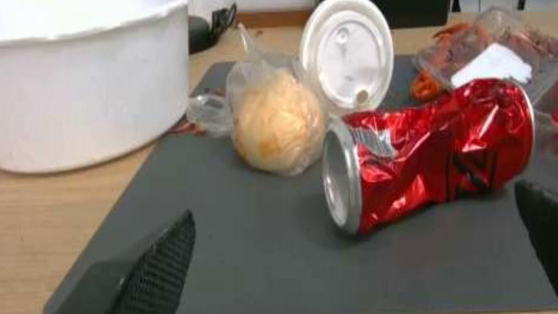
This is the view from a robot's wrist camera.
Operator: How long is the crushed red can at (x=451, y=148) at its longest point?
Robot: I'd put the crushed red can at (x=451, y=148) at 139 millimeters.
